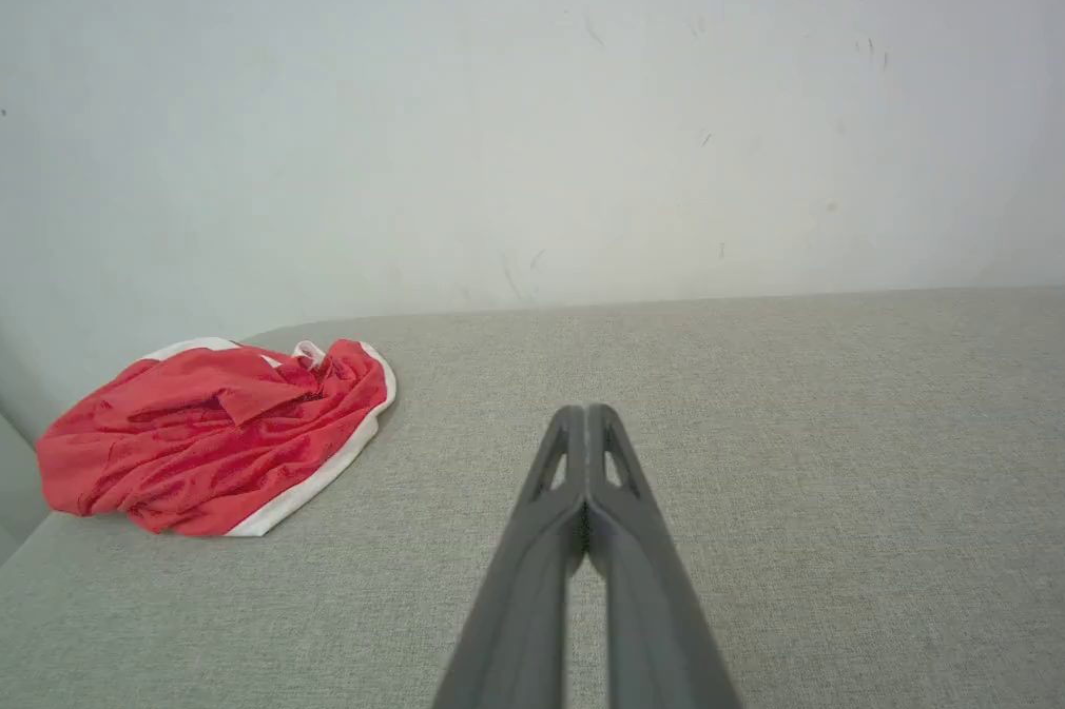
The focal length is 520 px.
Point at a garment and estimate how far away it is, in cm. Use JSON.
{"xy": [215, 436], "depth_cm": 29.5}
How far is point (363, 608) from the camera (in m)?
0.247
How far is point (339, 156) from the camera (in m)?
0.561
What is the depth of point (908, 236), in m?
0.628
